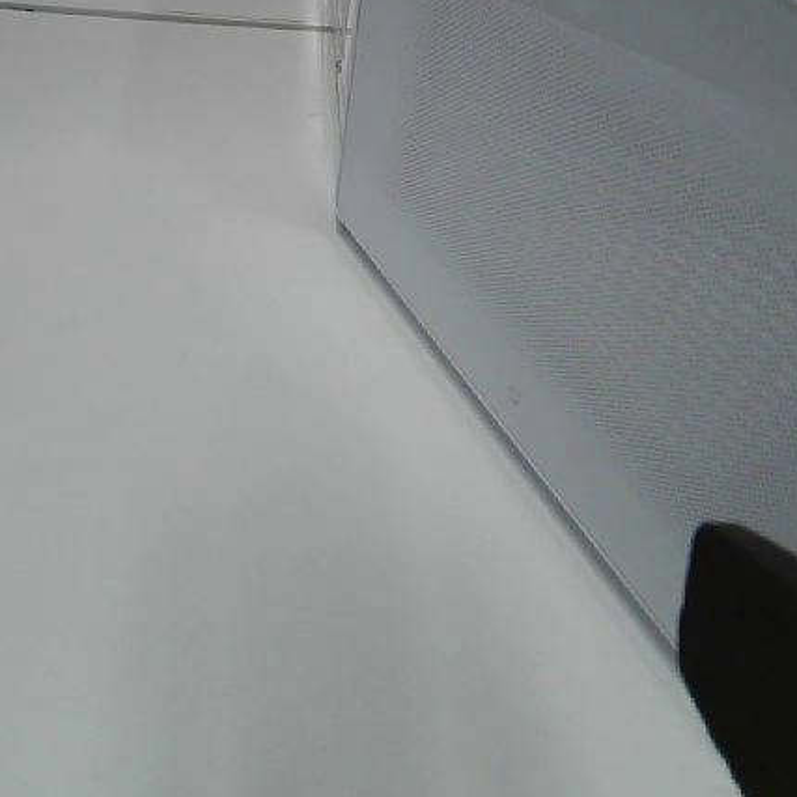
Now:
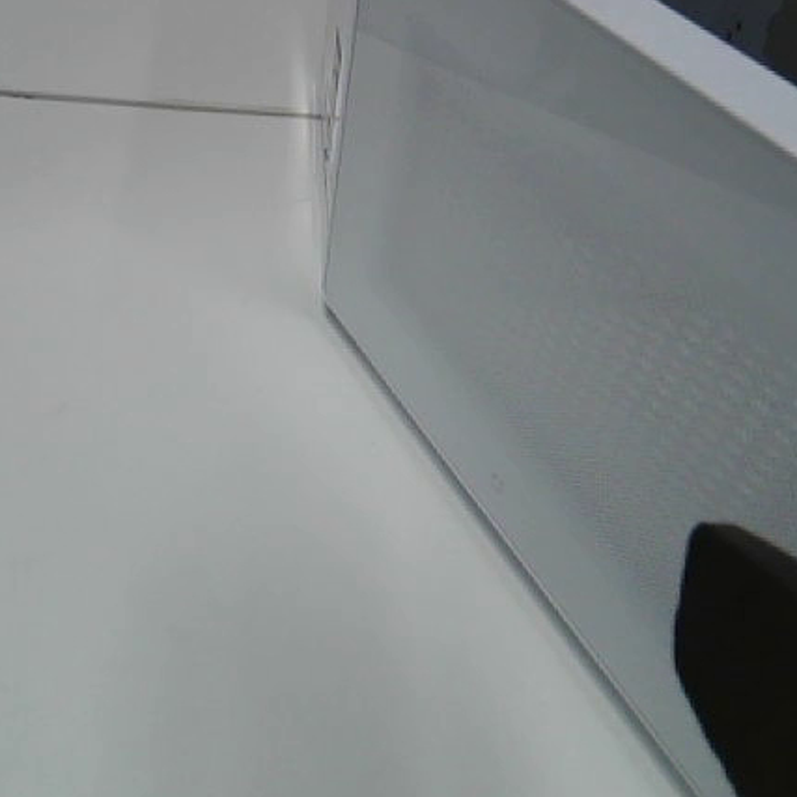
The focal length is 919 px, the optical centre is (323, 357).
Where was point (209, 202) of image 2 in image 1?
[218, 117]
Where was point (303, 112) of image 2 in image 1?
[313, 25]
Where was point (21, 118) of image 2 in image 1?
[22, 30]
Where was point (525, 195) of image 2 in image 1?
[548, 95]
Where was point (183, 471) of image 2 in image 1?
[195, 387]
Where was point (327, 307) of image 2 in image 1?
[340, 222]
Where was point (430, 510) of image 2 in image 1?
[443, 426]
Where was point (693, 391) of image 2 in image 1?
[719, 294]
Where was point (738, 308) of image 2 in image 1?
[770, 206]
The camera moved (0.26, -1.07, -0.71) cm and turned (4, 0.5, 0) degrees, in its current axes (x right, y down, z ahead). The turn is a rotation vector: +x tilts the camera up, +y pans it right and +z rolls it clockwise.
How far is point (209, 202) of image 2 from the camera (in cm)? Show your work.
Match in image 1: (218, 117)
Lens distortion: small
Corrected for the turn = (218, 117) rotated by (-4, -0.5, 0) degrees = (212, 184)
Parallax in y = 184 − 202 = -18 px
Pixels from centre = 184 − 357 = -173 px
Depth = (focal length × move down − pixels from centre × move ahead) ÷ parallax = (919 × (-1.07) − (-173) × (-0.71)) ÷ (-18) = (-983.33 − 122.83) ÷ (-18) = -1106.16 ÷ (-18) = 61.5 cm
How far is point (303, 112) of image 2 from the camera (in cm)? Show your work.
Match in image 1: (313, 25)
Lens distortion: small
Corrected for the turn = (313, 25) rotated by (-4, -0.5, 0) degrees = (305, 96)
Parallax in y = 96 − 112 = -16 px
Pixels from centre = 96 − 357 = -261 px
Depth = (focal length × move down − pixels from centre × move ahead) ÷ parallax = (919 × (-1.07) − (-261) × (-0.71)) ÷ (-16) = (-983.33 − 185.31) ÷ (-16) = -1168.64 ÷ (-16) = 73.0 cm
